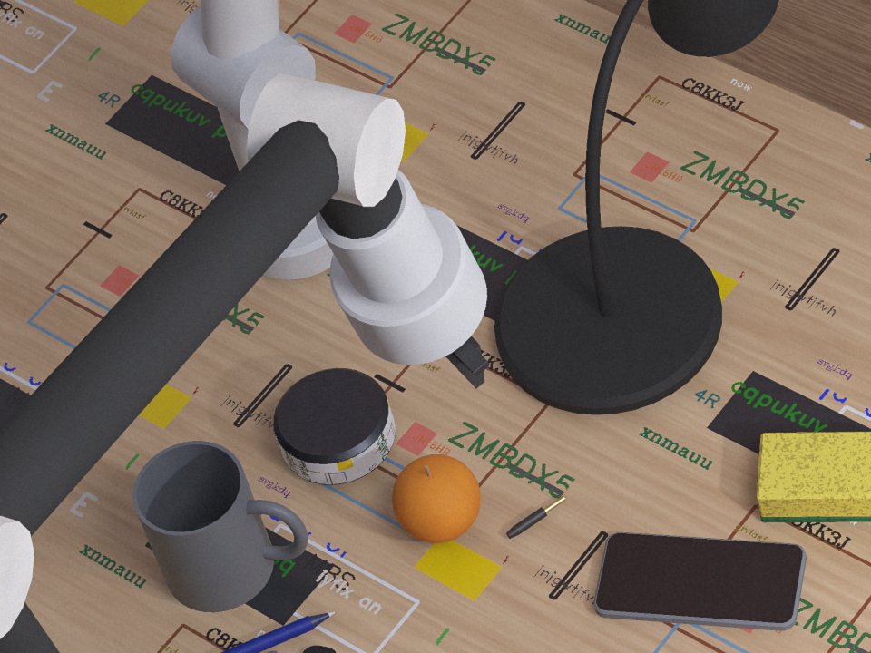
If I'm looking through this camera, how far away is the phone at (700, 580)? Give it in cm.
It's 252cm away.
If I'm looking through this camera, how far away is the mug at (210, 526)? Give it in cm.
It's 251cm away.
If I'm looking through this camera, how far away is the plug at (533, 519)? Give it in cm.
It's 258cm away.
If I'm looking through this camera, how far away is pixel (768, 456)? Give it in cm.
It's 254cm away.
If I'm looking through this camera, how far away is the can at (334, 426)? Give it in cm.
It's 262cm away.
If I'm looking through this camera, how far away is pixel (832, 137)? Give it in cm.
It's 275cm away.
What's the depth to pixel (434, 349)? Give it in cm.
215cm, roughly.
